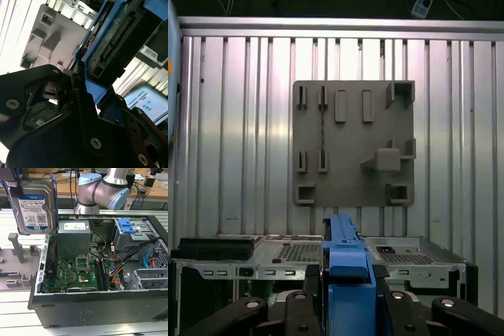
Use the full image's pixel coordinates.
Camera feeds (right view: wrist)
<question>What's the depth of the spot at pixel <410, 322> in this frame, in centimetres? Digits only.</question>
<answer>9.3</answer>
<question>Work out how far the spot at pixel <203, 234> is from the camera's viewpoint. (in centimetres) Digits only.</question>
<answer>47.0</answer>
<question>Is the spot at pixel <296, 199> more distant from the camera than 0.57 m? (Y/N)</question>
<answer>N.</answer>
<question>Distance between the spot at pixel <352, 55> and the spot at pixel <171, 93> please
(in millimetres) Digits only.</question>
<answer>312</answer>
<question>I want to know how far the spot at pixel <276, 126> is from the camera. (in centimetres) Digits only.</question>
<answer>48.4</answer>
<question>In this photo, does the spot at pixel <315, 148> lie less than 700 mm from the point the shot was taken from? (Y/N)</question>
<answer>Y.</answer>
